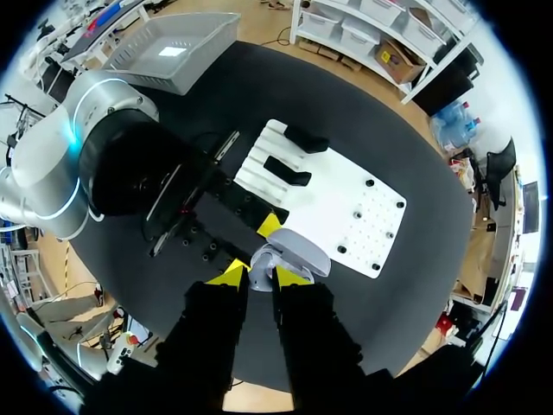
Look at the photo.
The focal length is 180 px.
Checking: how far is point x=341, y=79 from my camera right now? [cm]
30.6 cm.
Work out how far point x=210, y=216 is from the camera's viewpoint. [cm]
27.6 cm.
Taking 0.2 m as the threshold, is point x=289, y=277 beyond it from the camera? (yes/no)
No.
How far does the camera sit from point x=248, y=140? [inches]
11.4 in.
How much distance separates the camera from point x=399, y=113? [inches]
43.6 in.
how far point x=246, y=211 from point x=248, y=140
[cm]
19.0 cm.
